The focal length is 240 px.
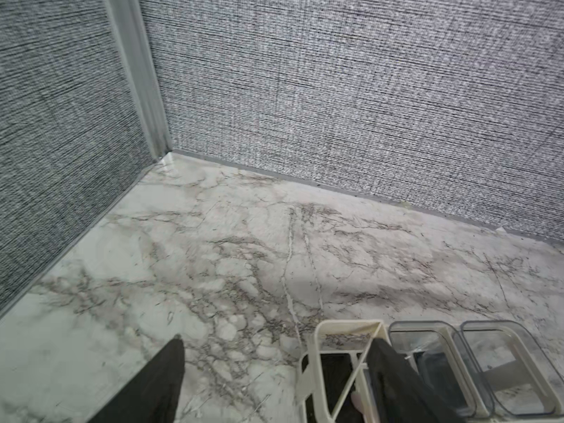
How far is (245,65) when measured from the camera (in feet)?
1.541

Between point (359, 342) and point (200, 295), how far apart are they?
0.233m

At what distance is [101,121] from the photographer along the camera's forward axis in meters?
0.445

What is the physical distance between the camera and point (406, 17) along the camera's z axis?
379 millimetres

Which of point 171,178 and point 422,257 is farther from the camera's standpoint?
point 171,178

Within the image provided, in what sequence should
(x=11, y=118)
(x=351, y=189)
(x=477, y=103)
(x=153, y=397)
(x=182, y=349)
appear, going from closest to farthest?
(x=153, y=397), (x=182, y=349), (x=11, y=118), (x=477, y=103), (x=351, y=189)

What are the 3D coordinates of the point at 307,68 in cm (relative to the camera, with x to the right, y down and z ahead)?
(4.8, -25.1, 45.0)

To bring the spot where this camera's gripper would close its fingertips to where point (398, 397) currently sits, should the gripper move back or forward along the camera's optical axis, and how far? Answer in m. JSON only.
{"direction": "back", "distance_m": 0.023}

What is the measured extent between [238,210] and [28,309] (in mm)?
328

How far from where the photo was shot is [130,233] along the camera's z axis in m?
0.400

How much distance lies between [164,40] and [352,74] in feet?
1.239

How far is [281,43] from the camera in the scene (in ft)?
1.423

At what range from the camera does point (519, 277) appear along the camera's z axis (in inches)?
17.11

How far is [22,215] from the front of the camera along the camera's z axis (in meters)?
0.348

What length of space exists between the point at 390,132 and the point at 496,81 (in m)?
0.165

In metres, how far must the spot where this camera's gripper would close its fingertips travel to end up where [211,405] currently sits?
0.240

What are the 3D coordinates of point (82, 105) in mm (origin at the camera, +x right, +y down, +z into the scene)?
(-352, -175, 405)

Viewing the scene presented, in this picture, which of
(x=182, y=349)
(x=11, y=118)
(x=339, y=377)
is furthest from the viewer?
(x=11, y=118)

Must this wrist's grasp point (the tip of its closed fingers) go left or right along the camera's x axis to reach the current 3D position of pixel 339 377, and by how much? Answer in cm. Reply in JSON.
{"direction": "right", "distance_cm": 7.2}

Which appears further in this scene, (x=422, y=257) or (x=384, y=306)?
(x=422, y=257)

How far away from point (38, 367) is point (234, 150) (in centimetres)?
48.0

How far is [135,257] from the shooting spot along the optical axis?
0.371 m

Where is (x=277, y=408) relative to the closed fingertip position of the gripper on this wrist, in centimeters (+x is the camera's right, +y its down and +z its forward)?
(-0.1, 16.0, 17.4)

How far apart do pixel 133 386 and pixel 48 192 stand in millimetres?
473

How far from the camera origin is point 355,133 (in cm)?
50.3

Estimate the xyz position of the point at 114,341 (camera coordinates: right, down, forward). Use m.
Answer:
(-0.214, 0.155, 0.290)

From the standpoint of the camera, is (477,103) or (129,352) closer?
(129,352)
